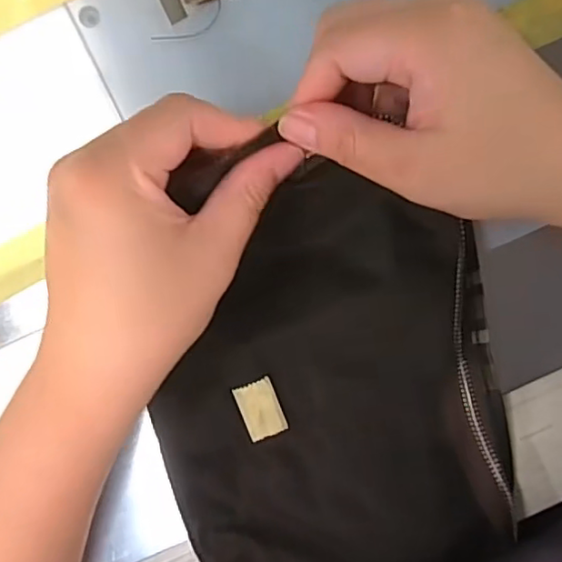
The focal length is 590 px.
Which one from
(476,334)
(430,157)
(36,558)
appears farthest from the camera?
(476,334)

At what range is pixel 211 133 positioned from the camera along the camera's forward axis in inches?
8.44

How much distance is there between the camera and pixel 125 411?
220 mm

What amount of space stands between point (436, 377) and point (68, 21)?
0.229 metres

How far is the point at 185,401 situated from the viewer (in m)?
0.270

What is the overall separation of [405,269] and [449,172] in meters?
0.068

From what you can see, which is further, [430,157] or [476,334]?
[476,334]

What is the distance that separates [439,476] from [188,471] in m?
0.120

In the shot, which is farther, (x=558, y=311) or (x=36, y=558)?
(x=558, y=311)

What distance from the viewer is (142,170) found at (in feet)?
0.649

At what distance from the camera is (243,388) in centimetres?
27.1

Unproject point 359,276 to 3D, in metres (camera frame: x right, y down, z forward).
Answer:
(0.036, -0.001, 0.265)

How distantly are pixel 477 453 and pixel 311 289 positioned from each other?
0.113 m

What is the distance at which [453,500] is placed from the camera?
27.3cm

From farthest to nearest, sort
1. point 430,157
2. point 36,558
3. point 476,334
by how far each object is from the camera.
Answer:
point 476,334 > point 36,558 > point 430,157

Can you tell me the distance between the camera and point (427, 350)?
0.271 meters

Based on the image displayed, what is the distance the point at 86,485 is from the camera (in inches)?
8.99

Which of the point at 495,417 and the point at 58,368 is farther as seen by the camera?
the point at 495,417

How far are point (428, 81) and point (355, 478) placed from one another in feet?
0.601

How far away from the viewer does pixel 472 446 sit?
274 millimetres

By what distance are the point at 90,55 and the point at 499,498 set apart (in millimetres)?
277

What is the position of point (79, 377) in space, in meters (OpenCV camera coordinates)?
(-0.070, 0.035, 0.212)

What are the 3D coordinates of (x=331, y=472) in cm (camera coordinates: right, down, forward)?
(2.5, 9.3, 28.0)
